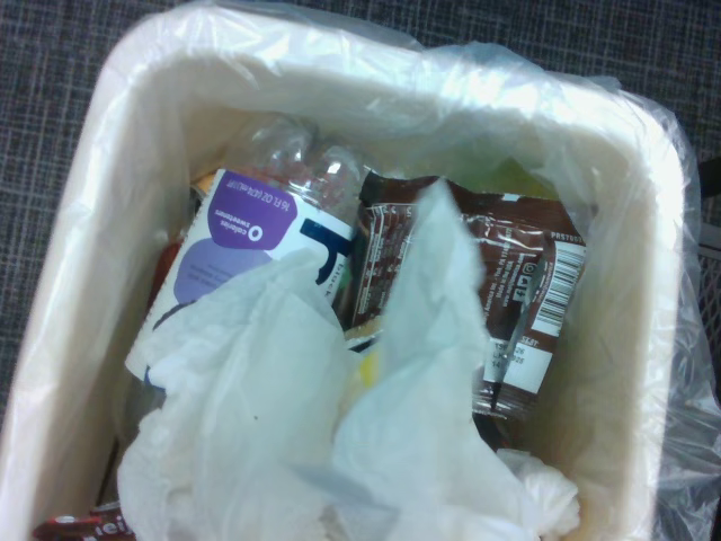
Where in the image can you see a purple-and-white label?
(242,242)

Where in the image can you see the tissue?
(304, 428)

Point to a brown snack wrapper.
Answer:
(519, 293)

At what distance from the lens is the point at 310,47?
10.95 inches

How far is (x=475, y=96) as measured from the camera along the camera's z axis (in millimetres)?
284
